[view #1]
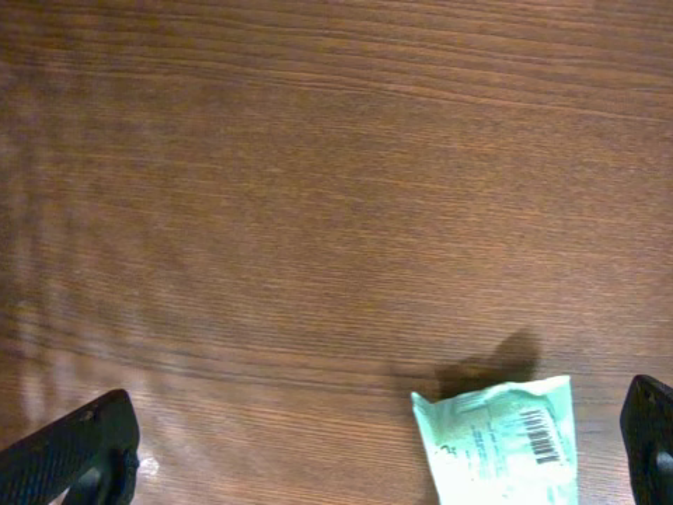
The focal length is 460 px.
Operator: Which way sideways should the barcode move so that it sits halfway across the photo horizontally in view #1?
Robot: Left.
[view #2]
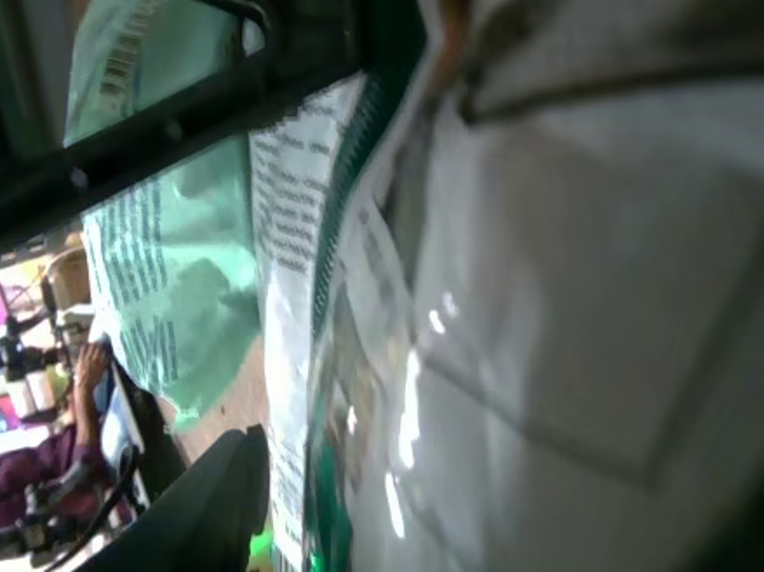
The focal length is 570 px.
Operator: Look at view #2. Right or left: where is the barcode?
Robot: Left.
